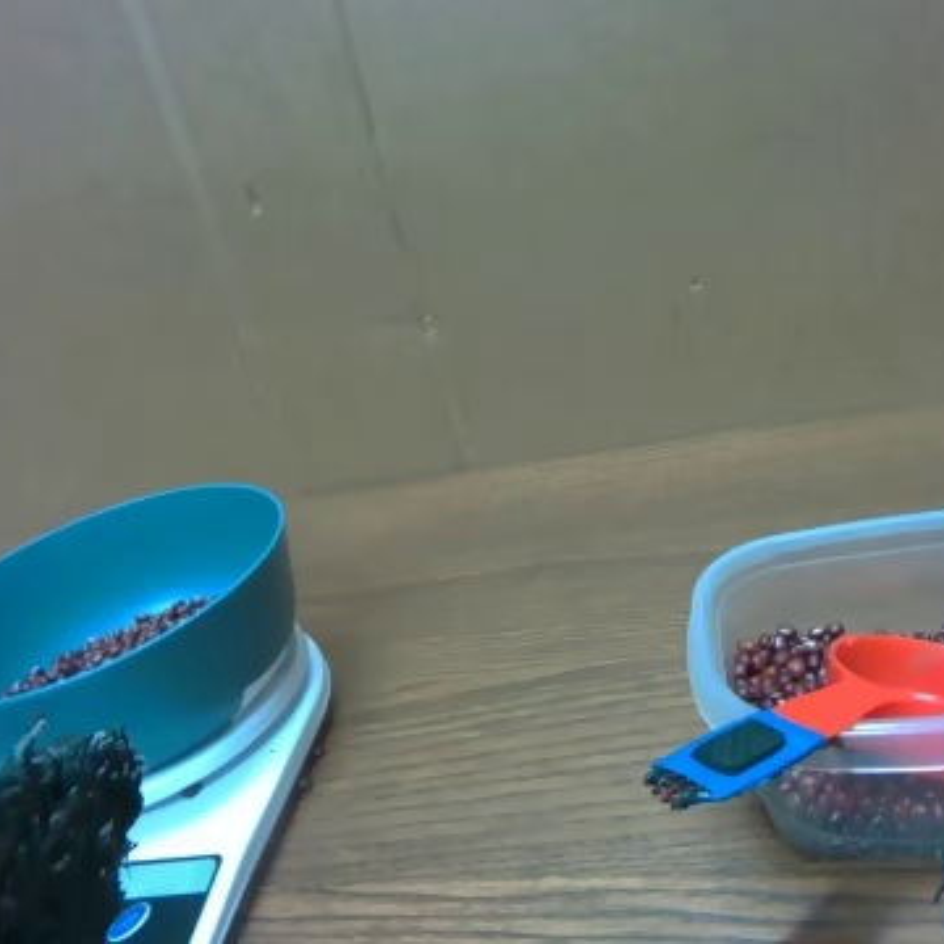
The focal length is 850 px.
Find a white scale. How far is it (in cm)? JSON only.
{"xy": [216, 798], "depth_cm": 34.8}
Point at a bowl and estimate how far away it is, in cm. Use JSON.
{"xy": [187, 541], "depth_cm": 44.5}
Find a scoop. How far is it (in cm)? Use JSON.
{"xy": [905, 677], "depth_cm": 28.2}
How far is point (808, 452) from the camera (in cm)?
56.9
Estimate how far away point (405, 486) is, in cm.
66.0
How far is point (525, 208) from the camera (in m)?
0.573
